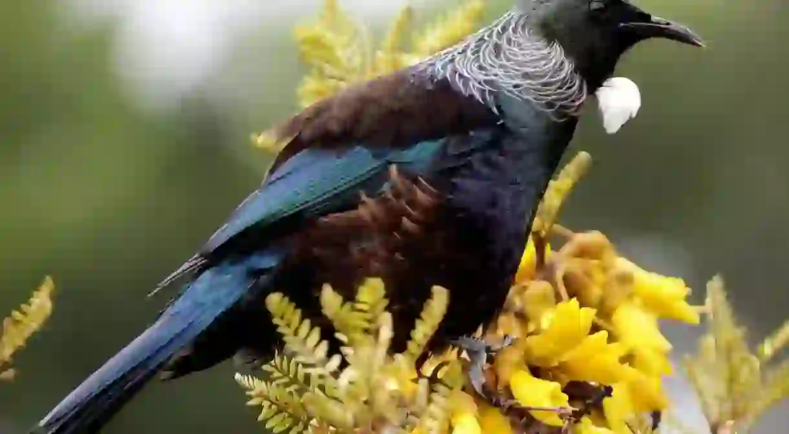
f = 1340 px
Measured from the camera, the yellow flower near (661, 293) is 18.6 inches away.
The distance of the spot at (341, 193) from the yellow flower near (661, 293) is about 5.0 inches.
The distance of the spot at (250, 255) from the spot at (337, 32) is about 4.0 inches.
